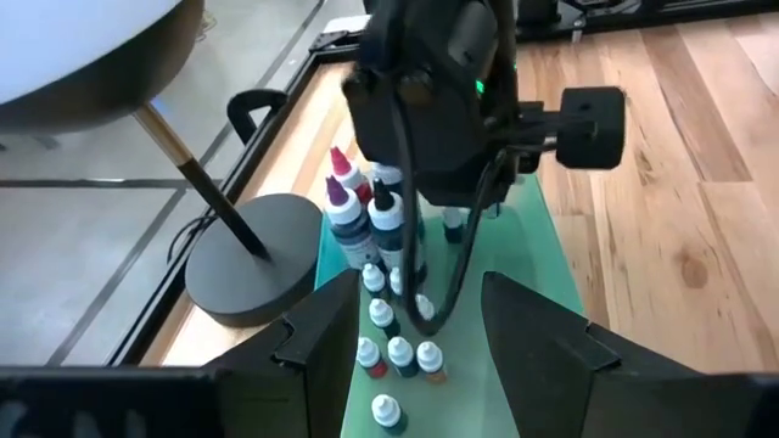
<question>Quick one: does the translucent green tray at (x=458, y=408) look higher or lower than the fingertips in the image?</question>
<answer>Lower.</answer>
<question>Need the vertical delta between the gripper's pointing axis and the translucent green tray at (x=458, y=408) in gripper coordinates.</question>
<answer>Down: 16.8 cm.</answer>
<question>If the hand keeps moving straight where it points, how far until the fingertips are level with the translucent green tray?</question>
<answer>12.5 cm.</answer>
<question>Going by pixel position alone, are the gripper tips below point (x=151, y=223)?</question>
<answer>Yes.</answer>
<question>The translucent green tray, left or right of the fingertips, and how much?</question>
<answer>Right: 3.7 cm.</answer>
